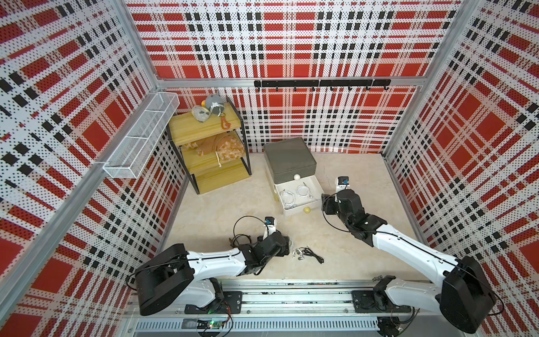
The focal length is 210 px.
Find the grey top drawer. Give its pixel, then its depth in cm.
(288, 159), 92.3 cm
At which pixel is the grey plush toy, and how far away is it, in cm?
(215, 103), 87.6 cm
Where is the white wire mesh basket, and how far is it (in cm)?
(128, 161), 69.4 cm
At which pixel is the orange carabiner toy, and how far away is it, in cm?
(225, 125), 87.1 cm
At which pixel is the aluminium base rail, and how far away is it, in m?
(280, 305), 0.746 m
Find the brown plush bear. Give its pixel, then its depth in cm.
(228, 146), 90.1 cm
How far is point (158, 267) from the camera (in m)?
0.449
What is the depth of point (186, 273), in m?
0.443
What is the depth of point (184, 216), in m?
0.993
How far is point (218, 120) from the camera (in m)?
0.889
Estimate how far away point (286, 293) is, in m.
0.775
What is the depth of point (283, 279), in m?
0.810
